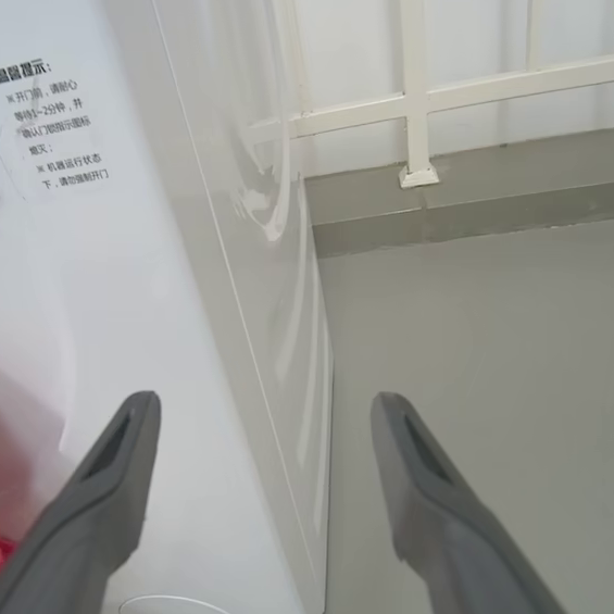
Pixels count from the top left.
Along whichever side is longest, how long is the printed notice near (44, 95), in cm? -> 4.5
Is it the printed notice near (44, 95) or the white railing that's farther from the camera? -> white railing
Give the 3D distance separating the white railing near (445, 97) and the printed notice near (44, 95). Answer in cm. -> 87.8
